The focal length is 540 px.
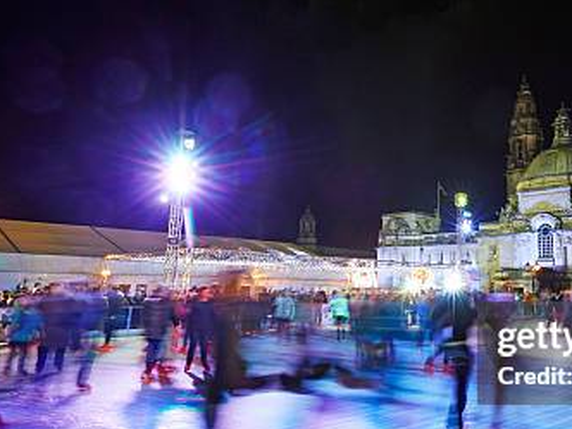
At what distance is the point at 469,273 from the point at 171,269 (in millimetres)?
42703

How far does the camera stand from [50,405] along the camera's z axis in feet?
31.6

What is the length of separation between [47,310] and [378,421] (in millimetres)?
8080

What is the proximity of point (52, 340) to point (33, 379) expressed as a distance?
0.89m

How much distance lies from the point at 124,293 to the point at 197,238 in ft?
121

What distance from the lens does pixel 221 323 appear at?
7.01m

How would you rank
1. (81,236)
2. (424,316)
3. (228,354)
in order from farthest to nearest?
(81,236)
(424,316)
(228,354)

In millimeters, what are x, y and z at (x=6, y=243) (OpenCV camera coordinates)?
(-21636, 2518, 47331)

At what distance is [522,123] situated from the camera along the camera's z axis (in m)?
66.6

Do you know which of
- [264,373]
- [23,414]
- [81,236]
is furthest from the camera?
[81,236]

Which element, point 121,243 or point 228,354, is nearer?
point 228,354

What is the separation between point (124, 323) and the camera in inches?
952

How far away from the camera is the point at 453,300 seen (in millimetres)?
6610

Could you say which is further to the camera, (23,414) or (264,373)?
(264,373)

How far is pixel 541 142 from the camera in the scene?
66151mm

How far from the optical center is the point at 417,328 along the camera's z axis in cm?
2007

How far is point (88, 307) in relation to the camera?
13924 millimetres

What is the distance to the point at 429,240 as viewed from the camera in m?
73.1

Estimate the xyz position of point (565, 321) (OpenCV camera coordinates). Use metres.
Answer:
(10.31, 3.93, 18.27)

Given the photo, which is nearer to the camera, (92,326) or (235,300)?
(235,300)

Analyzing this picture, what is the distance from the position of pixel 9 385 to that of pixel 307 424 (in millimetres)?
7117

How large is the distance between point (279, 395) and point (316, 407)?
4.36 feet

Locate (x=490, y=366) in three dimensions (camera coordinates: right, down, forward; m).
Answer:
(5.37, 4.00, 13.32)
